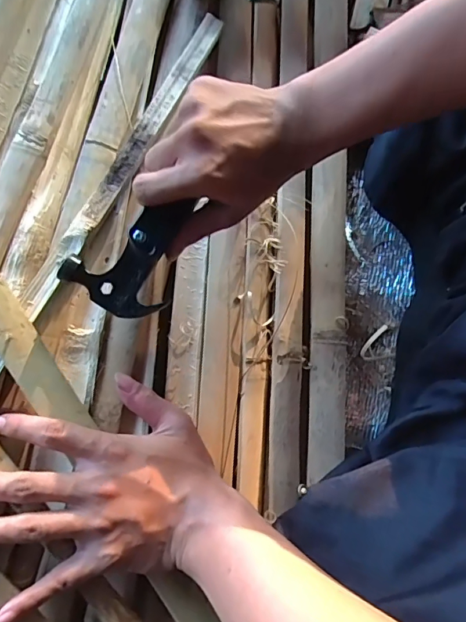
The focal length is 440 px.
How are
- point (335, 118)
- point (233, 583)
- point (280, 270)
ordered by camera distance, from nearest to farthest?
point (233, 583) < point (335, 118) < point (280, 270)

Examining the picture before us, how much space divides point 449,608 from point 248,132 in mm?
308

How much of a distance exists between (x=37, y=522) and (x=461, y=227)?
1.242 ft

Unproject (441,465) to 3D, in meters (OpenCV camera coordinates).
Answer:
(0.151, 0.112, 0.316)

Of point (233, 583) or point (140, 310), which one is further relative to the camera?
point (140, 310)

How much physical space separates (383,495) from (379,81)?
0.288 metres

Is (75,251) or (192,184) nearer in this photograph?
(192,184)

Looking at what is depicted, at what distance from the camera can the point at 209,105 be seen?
285 mm

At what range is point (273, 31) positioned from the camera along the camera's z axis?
1.377 ft

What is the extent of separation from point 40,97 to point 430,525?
1.399 feet

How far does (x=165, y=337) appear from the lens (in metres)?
0.363

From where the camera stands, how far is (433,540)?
295 mm

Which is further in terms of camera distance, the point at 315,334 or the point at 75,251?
the point at 315,334

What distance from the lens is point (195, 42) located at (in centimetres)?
37.8

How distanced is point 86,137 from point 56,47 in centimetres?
7.7

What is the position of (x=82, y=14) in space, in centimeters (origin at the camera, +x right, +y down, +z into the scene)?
(-12.3, -24.0, 35.7)

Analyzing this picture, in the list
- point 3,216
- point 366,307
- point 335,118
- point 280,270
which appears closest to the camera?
point 335,118

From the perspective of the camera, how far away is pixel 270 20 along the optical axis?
41.5 centimetres

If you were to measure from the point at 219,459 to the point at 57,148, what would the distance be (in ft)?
0.927

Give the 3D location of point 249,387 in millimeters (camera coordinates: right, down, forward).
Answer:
(14, 66, 376)

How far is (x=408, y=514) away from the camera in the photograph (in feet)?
1.022

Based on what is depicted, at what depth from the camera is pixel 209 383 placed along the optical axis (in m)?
0.371

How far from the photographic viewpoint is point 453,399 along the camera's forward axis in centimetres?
34.7
